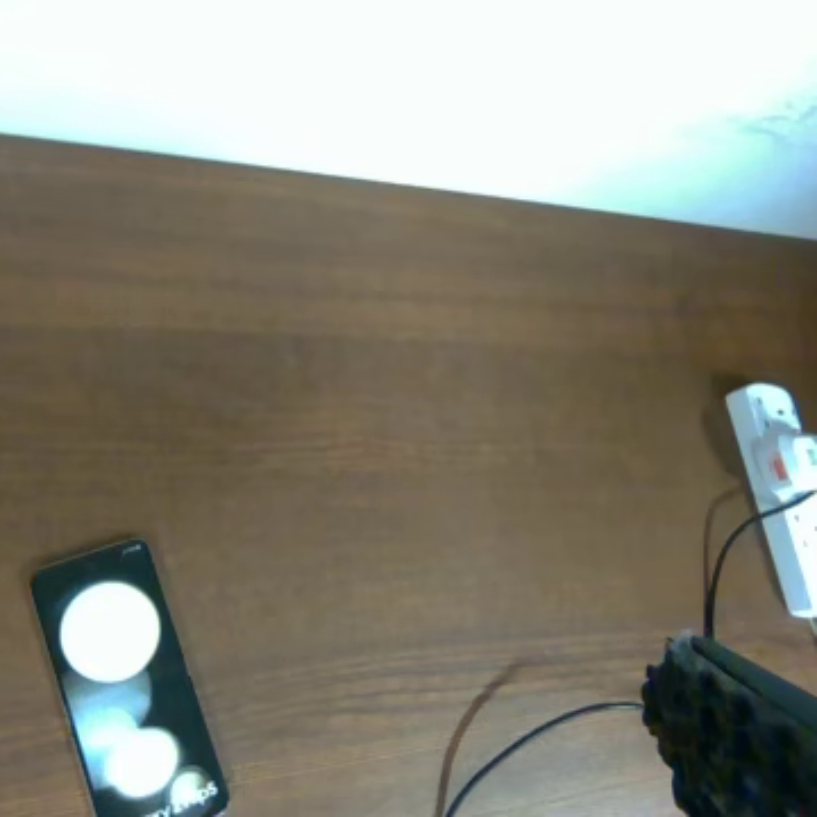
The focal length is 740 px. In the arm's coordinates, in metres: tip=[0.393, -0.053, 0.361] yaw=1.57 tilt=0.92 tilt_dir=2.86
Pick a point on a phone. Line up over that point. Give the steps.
Phone: at (128, 688)
Where the gripper would land: (103, 714)
Gap right in the picture: about 0.012 m
Gap up in the picture: about 0.014 m
Picture right, in the arm's axes = (cos(yaw), sin(yaw)) = (cos(1.57), sin(1.57)) = (0.001, 1.000)
Picture up, in the arm's axes = (-sin(yaw), cos(yaw)) = (-1.000, 0.001)
Move = gap right * picture right + gap up * picture up = 0.012 * (0.001, 1.000) + 0.014 * (-1.000, 0.001) = (-0.014, 0.012) m
Target = tip + move = (0.393, -0.053) + (-0.014, 0.012) = (0.379, -0.041) m
Distance to move = sqrt((-0.014)^2 + 0.012^2) = 0.018 m
Already lined up (within 0.02 m)? 0.018 < 0.02, so yes
